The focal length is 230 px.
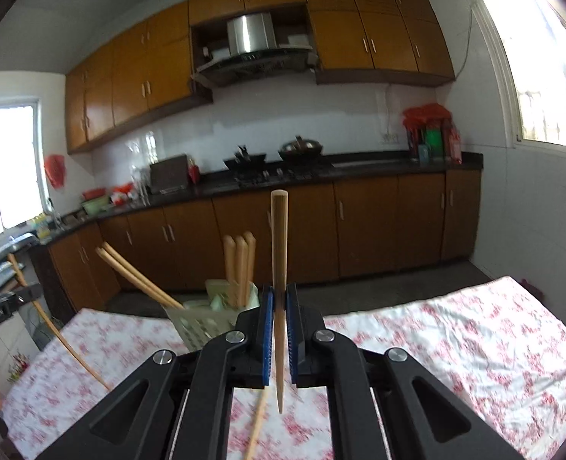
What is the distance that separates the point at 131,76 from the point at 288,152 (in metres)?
1.488

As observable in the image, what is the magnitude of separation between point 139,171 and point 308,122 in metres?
1.582

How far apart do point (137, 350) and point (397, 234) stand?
4.919 feet

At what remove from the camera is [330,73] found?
4.497 ft

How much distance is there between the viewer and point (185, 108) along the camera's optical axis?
1.670m

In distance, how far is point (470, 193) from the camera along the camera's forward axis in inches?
49.90

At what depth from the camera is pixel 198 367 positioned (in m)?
0.061

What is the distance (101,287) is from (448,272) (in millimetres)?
2771

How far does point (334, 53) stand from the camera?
1236mm

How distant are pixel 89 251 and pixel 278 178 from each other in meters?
1.611

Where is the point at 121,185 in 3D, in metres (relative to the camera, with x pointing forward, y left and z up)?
(2.010, 1.695, 0.474)

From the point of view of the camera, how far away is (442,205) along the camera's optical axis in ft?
4.321

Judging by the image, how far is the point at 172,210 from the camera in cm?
145.1

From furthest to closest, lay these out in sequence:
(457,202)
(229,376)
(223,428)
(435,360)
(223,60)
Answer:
(457,202) → (223,60) → (435,360) → (229,376) → (223,428)

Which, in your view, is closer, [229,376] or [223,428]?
[223,428]

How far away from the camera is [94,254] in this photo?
146.0 cm

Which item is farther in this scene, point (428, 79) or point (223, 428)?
point (428, 79)

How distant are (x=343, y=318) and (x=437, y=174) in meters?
1.334

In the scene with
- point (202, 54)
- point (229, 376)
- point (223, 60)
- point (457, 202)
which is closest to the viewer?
point (229, 376)

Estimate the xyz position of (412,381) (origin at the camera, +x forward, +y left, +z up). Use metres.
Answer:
(0.054, -0.041, -0.047)

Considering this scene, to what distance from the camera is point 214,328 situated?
29.1 centimetres

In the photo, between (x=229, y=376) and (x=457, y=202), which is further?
(x=457, y=202)

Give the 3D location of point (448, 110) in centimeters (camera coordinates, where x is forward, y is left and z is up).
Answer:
(143.1, -141.4, 101.5)
